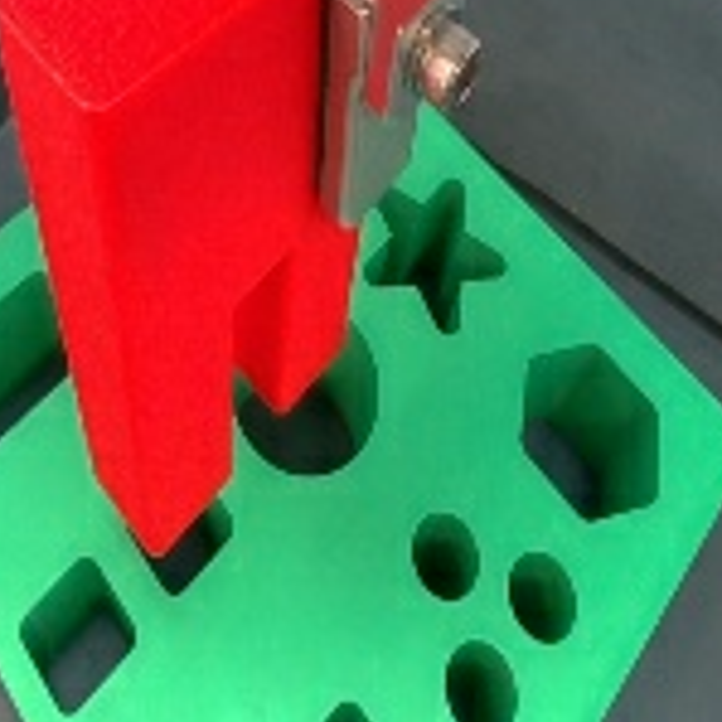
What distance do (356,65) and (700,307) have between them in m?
0.292

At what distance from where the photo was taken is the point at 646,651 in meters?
0.308

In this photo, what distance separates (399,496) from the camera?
258 millimetres

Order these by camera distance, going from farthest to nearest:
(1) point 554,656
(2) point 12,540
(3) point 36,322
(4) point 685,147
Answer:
(4) point 685,147, (3) point 36,322, (1) point 554,656, (2) point 12,540

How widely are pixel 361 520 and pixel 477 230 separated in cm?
10.4

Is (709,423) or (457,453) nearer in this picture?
(457,453)

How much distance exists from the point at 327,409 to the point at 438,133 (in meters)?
0.099

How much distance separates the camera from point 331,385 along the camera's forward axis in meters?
0.313

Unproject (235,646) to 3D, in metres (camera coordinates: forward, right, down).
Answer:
(0.230, -0.038, 0.064)

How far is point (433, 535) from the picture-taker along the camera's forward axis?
268 mm

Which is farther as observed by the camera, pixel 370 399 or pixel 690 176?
pixel 690 176

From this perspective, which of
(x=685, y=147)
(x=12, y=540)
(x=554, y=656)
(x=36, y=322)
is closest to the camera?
(x=12, y=540)

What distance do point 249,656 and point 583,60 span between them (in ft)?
0.833

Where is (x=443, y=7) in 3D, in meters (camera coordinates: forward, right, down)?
(0.118, 0.013, -0.042)

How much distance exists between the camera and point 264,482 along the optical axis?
25.1 cm

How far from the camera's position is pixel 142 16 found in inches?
3.98

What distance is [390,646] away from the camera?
0.239m

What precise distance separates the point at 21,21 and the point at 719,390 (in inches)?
13.12

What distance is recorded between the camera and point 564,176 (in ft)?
1.212

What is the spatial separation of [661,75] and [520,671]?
216mm

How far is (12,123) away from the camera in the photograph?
0.343 meters

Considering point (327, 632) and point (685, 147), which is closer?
point (327, 632)

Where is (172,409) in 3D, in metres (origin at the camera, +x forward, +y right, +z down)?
(0.148, -0.038, 0.007)
